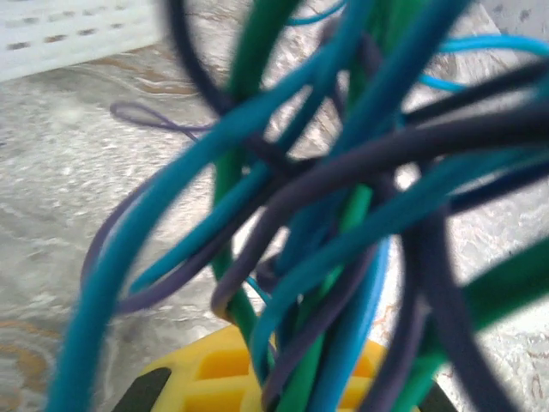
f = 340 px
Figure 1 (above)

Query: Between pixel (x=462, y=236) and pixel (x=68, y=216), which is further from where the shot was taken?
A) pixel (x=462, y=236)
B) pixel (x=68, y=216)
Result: A
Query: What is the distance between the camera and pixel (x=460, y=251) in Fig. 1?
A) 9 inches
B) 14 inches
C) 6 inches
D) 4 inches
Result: A
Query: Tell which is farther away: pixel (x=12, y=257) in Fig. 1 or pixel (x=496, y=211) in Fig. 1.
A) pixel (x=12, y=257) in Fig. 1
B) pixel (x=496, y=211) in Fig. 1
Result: B
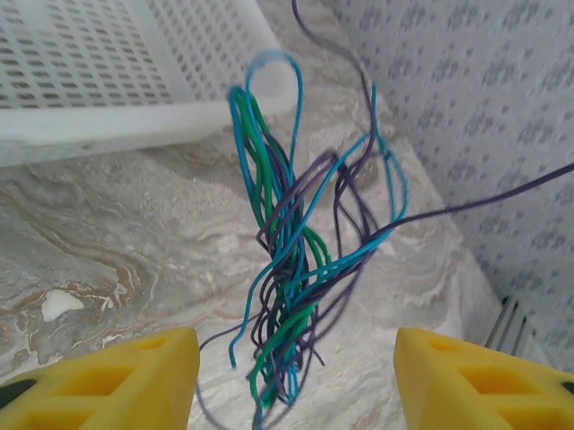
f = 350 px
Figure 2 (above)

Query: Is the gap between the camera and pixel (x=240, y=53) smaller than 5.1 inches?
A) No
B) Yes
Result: A
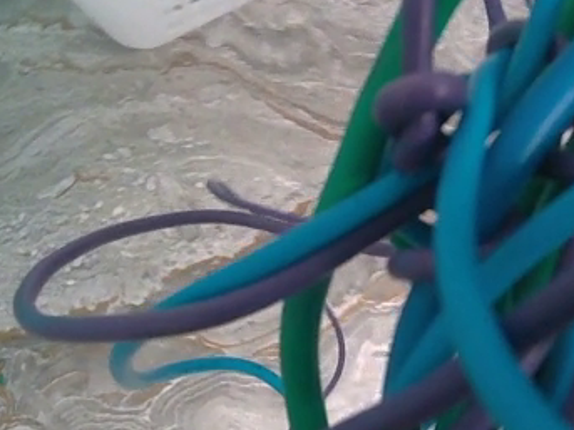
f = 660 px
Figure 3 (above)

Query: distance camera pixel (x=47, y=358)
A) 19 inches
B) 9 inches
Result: B
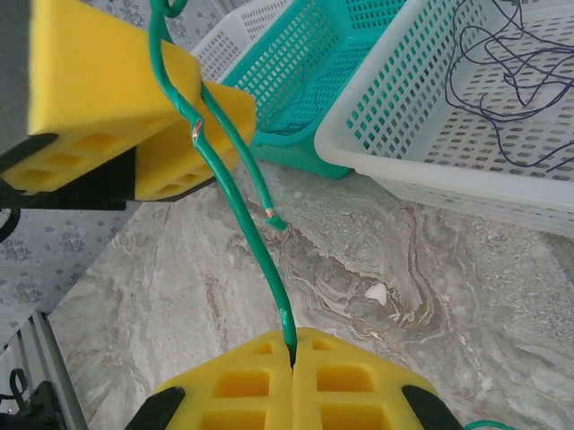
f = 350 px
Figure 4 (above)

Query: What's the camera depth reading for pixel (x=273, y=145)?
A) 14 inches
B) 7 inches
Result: A
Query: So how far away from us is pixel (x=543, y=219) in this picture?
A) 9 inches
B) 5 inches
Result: A
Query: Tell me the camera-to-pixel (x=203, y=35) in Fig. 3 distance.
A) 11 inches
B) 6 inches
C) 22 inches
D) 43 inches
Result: A
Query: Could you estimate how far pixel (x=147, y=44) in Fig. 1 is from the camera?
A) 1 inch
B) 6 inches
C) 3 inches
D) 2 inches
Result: B
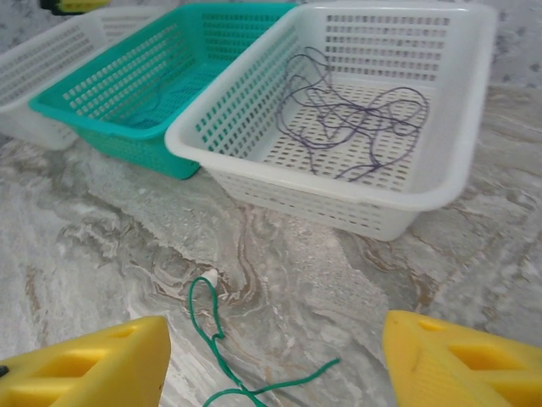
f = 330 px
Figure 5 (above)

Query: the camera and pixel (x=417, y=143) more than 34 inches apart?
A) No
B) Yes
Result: A
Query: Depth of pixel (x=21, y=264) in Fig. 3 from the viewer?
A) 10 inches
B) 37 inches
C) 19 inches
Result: A
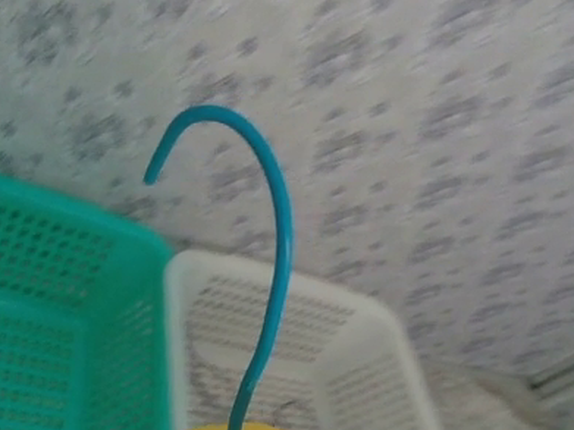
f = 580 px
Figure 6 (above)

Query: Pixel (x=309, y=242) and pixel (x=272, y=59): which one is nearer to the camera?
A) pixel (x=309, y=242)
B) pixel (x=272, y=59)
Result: B
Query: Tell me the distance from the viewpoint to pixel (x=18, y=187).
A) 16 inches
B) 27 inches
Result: A
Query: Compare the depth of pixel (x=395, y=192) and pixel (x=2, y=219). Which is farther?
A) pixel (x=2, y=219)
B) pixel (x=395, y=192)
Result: B
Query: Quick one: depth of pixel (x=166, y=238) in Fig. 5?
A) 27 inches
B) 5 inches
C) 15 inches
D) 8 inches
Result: C
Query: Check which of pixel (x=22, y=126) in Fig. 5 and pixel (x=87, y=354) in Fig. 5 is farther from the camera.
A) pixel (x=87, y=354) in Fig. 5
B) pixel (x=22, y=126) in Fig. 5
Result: B
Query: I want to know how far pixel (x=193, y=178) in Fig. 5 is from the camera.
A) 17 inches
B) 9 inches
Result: A
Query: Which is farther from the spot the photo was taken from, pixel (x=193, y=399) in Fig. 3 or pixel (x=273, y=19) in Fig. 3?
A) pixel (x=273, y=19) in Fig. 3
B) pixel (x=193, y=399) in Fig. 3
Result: A
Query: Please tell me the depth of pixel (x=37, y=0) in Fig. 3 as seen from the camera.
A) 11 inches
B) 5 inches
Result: A
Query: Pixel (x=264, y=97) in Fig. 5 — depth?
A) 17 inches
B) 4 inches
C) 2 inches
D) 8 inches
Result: A
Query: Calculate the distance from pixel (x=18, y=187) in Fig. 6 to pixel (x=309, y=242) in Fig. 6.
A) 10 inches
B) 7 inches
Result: A
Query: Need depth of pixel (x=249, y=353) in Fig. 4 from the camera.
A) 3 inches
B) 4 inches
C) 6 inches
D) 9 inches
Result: A
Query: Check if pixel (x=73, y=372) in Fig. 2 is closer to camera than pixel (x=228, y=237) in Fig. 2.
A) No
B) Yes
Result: B
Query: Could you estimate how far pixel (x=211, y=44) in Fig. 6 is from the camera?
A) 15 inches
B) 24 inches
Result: A
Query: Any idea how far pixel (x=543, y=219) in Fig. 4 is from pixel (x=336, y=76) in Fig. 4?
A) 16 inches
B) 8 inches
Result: A
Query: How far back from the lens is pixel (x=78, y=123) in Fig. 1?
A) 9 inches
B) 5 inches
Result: B
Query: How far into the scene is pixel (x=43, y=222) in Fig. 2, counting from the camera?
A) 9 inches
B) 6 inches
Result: A
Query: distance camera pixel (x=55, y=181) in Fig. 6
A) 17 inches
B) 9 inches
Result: A
